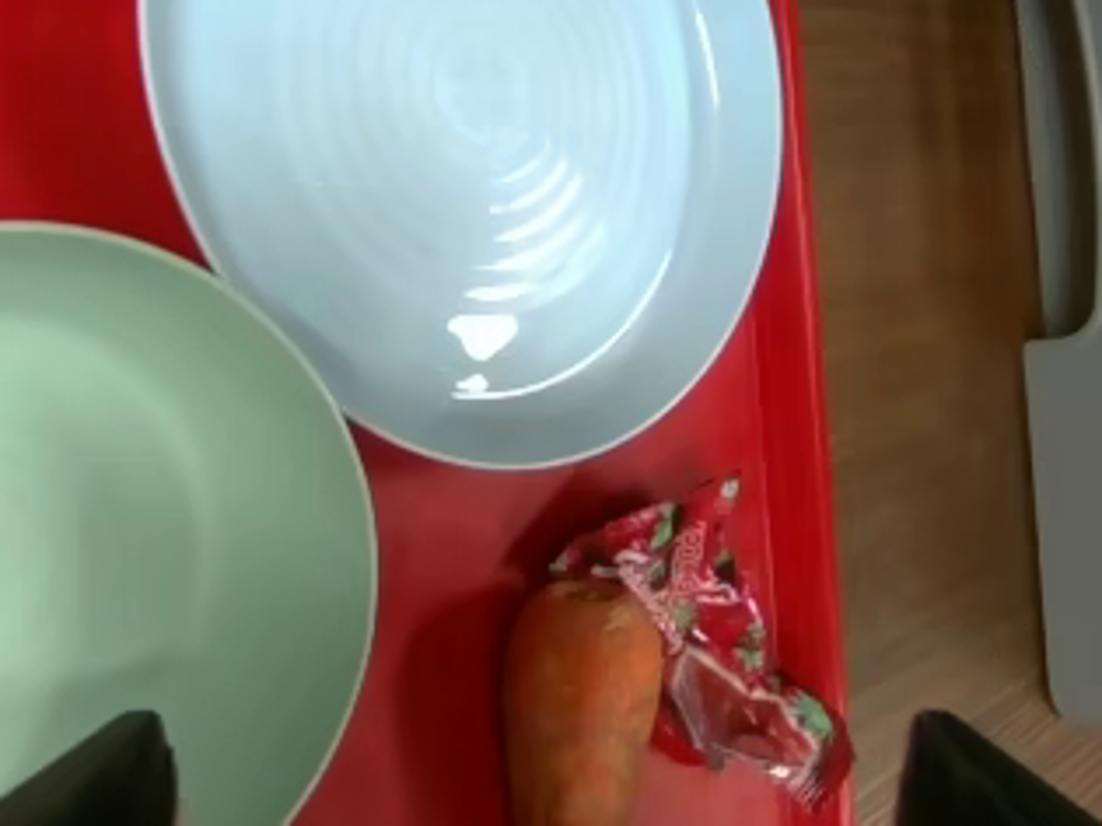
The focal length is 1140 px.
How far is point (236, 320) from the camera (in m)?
0.192
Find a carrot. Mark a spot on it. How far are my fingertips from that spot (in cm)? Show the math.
Where the fingertips would meet: pixel (536, 769), depth ~ 9.5 cm
Carrot: pixel (589, 645), depth ~ 26.4 cm
Ahead = object depth - fingertip depth = 26.4 - 9.5 = 16.9 cm
Right of the fingertips ~ 1.1 cm
Down from the fingertips ~ 3.1 cm
Distance = sqrt(ahead**2 + right**2 + down**2) = sqrt(16.9**2 + 1.1**2 + 3.1**2) = 17.2 cm
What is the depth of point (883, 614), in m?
0.402
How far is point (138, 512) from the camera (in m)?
0.222
